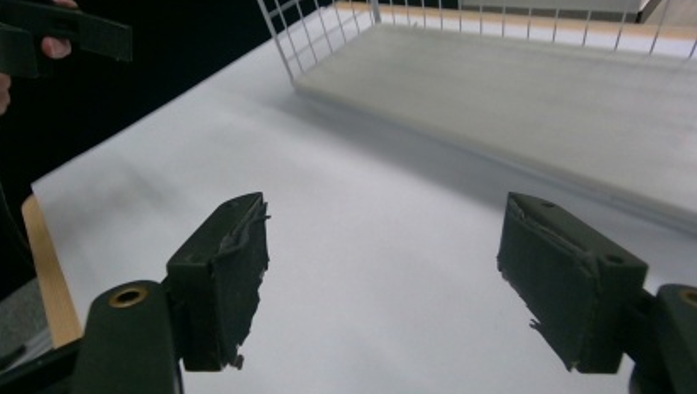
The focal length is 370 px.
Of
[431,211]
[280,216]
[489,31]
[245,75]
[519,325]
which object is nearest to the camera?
[519,325]

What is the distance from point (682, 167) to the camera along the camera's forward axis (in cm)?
22.4

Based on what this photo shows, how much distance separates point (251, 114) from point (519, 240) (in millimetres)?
389

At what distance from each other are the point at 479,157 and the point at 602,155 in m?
0.080

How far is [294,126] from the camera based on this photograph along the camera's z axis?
38.8 centimetres

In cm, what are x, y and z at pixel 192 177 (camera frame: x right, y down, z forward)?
(-15.8, -2.0, 37.5)

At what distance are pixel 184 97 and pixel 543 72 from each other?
0.438 meters

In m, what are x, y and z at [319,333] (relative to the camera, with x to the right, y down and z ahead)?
(-0.017, 0.082, 0.221)

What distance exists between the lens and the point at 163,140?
44.1 centimetres

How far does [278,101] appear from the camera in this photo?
43.3cm

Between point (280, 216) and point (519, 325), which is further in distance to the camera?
point (280, 216)

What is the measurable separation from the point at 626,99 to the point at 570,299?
0.915ft

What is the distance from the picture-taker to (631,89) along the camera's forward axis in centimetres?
28.1

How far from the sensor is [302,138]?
1.207 ft

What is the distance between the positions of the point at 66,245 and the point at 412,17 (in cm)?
46.1

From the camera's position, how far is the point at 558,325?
77 mm

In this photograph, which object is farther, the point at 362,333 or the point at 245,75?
the point at 245,75

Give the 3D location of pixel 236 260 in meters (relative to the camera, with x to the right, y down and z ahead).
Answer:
(-0.024, 0.013, 0.078)

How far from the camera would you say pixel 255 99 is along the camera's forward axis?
1.491 ft

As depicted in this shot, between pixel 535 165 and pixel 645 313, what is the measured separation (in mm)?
212

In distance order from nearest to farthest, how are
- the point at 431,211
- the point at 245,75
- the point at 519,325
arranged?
the point at 519,325, the point at 431,211, the point at 245,75

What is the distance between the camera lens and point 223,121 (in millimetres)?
440

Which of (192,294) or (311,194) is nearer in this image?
(192,294)
